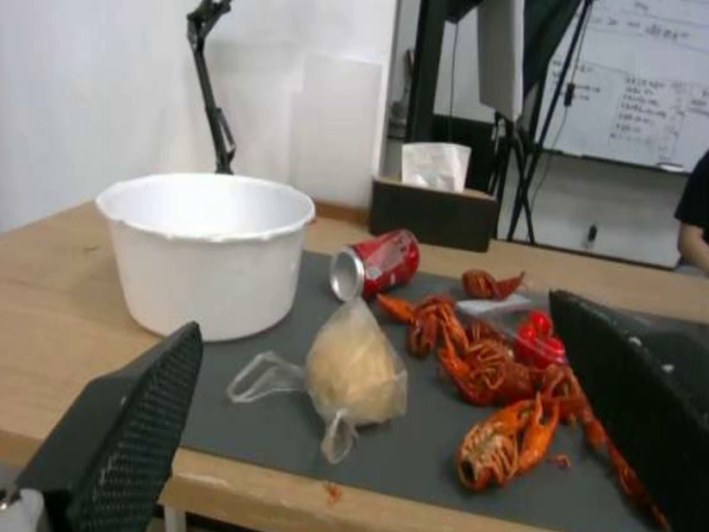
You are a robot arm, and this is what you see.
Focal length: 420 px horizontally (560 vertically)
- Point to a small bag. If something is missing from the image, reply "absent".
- (356, 370)
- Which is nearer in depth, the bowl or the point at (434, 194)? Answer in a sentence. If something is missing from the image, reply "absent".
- Between the bowl and the point at (434, 194), the one closer to the camera is the bowl.
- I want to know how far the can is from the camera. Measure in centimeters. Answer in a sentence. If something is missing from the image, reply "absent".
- The picture puts the can at a depth of 54.3 centimeters.
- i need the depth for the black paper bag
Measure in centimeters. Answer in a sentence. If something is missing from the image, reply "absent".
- absent
